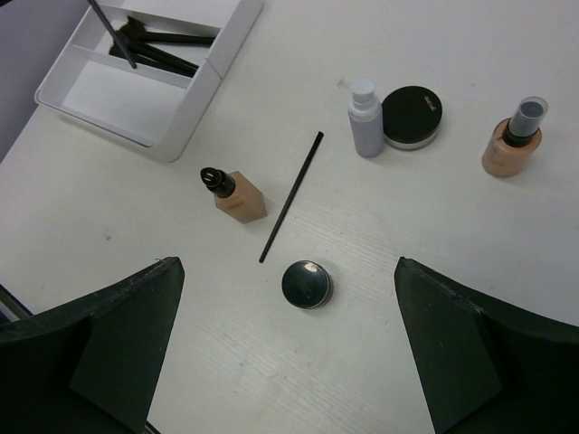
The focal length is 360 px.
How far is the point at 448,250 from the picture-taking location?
33.5cm

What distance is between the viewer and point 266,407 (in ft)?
1.13

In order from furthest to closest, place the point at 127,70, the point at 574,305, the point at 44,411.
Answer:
the point at 127,70 > the point at 574,305 > the point at 44,411

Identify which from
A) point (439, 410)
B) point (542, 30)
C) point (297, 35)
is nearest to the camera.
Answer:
point (439, 410)

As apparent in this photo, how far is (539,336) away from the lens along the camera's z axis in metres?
0.07

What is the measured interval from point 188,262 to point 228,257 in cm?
5.1

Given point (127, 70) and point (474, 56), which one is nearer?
point (474, 56)

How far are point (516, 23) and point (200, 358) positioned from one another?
0.49 metres

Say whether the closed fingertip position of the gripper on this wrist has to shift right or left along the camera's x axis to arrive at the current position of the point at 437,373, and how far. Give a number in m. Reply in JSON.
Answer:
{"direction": "right", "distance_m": 0.045}

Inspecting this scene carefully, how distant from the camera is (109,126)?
1.693ft

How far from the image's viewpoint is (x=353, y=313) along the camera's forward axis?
1.134 feet

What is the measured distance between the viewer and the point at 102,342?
0.287ft

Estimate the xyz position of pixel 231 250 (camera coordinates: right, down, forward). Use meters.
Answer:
(-0.062, 0.040, 0.404)

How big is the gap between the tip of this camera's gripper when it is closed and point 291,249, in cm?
23.4

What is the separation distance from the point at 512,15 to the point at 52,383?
493 mm

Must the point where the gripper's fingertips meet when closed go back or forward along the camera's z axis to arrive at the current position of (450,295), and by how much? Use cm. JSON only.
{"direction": "back", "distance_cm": 5.1}

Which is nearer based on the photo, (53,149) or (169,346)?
(169,346)

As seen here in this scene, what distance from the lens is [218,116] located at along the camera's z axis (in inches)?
18.25

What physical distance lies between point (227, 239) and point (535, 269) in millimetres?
303

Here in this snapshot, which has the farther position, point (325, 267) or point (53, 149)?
point (53, 149)

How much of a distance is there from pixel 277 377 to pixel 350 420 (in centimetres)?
7.8

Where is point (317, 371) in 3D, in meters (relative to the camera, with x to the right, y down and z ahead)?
(0.030, 0.149, 0.341)

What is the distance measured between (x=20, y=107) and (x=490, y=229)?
2.372 ft

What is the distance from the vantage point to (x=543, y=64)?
1.168 feet

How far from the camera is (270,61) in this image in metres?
0.46

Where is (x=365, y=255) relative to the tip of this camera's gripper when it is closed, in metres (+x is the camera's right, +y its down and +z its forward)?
(0.079, 0.019, 0.209)

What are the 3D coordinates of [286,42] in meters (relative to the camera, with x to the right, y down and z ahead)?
(0.000, -0.227, 0.464)
